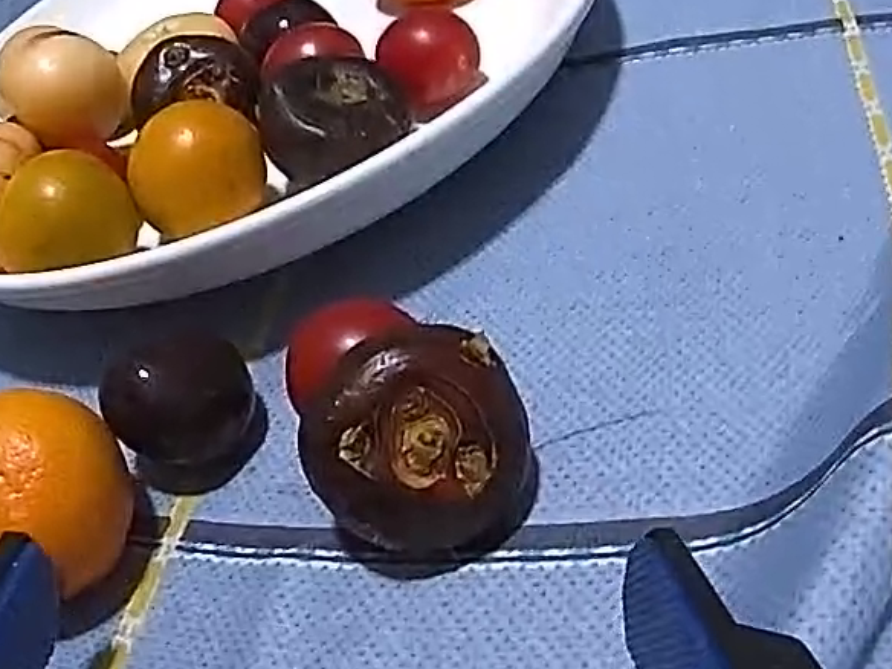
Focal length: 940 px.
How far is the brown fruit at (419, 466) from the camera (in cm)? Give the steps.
Actual size ≈ 4.3 cm
Edge pixels: (392, 328), (438, 560)
Apparent size = sqrt((438 - 392)^2 + (560 - 328)^2) = 237 px
Depth = focal length * actual size / apparent size = 940 * 4.3 / 237 = 17.1 cm
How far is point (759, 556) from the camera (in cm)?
14.6
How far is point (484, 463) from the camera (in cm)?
16.4
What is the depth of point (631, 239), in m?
0.216
